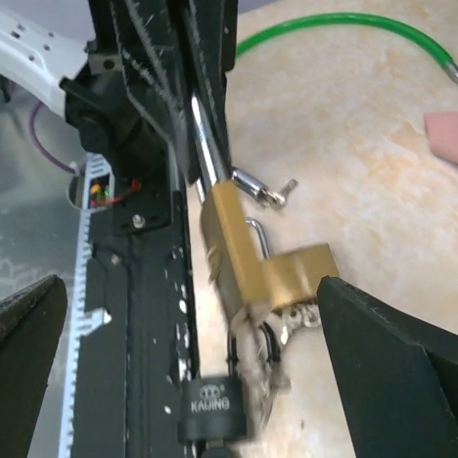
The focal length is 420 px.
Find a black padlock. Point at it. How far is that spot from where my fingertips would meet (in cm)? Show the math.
Where the fingertips would meet: pixel (195, 284), depth ≈ 14.9 cm
Black padlock: pixel (213, 414), depth ≈ 32.5 cm
Forward = object depth - fingertip depth = 32.5 - 14.9 = 17.6 cm
Right of the fingertips ≈ 0.9 cm
Down from the fingertips ≈ 12.5 cm
Total distance = √(forward² + right² + down²) = √(17.6² + 0.9² + 12.5²) = 21.6 cm
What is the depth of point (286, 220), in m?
0.428
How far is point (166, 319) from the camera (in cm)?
40.9
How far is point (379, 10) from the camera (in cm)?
55.1
